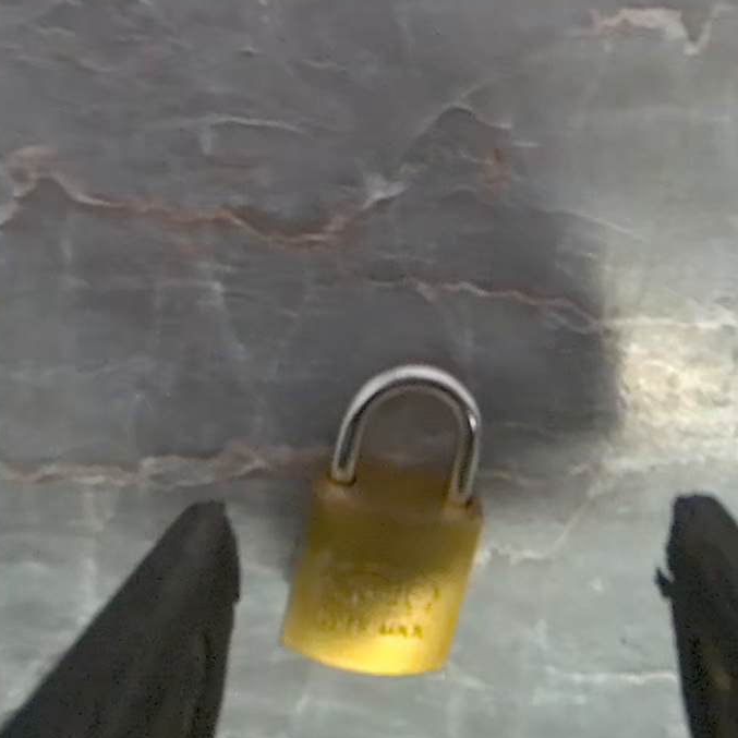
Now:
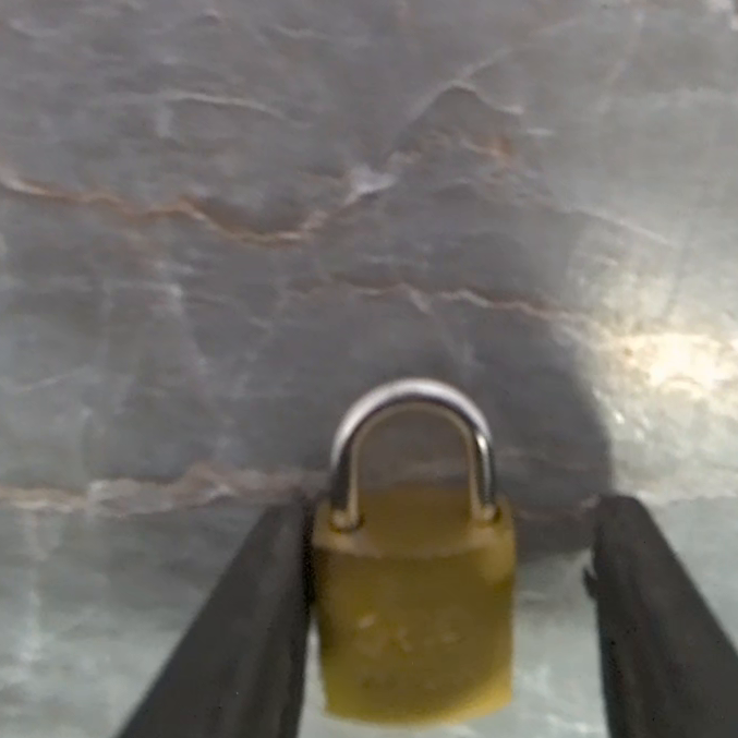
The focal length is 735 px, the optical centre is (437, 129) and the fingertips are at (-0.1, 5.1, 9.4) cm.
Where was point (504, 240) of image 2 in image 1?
[498, 237]
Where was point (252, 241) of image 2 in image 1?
[283, 243]
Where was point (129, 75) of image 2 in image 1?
[179, 103]
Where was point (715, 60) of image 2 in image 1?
[673, 80]
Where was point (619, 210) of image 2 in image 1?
[596, 210]
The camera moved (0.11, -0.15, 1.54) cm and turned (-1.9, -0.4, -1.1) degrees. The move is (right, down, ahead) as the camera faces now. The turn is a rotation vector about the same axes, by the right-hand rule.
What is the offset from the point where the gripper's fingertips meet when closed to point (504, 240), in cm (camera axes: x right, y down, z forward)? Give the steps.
In image 1: (498, 237)
Lens distortion: small
Without the rotation = (498, 237) rotated by (1.9, 0.4, 1.1) degrees = (501, 213)
Shift in y = 213 − 240 = -27 px
Pixels from centre = 213 − 129 = 84 px
Depth = (focal length × move down − pixels from centre × move ahead) / shift = (735 × (-0.15) − 84 × 1.54) / (-27) = (-110.25 − 129.36) / (-27) = -239.61 / (-27) = 8.9 cm
Right of the camera = (x − centre x) × depth / focal length = (504 − 437) × 8.9 / 735 = 0.8 cm
Down from the camera = (y − centre y) × depth / focal length = (240 − 129) × 8.9 / 735 = 1.3 cm
Offset = (right, down, depth) − fingertips = (0.8, 1.3, 8.9) − (-0.1, 5.1, 9.4) = (0.9, -3.8, -0.5) cm
Between the fingers? no
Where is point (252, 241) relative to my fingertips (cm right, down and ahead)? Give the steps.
In image 1: (283, 243)
Lens distortion: small
Without the rotation = (283, 243) rotated by (1.9, 0.4, 1.1) degrees = (287, 215)
Shift in x = 287 − 252 = 35 px
Pixels from centre = 287 − 437 = -150 px
Depth = (focal length × move right − pixels from centre × move ahead) / shift = (735 × 0.11 − (-150) × 1.54) / 35 = (80.85 − (-231)) / 35 = 311.85 / 35 = 8.9 cm
Right of the camera = (x − centre x) × depth / focal length = (252 − 437) × 8.9 / 735 = -2.2 cm
Down from the camera = (y − centre y) × depth / focal length = (241 − 129) × 8.9 / 735 = 1.4 cm
Offset = (right, down, depth) − fingertips = (-2.2, 1.4, 8.9) − (-0.1, 5.1, 9.4) = (-2.1, -3.7, -0.5) cm
Between the fingers? no
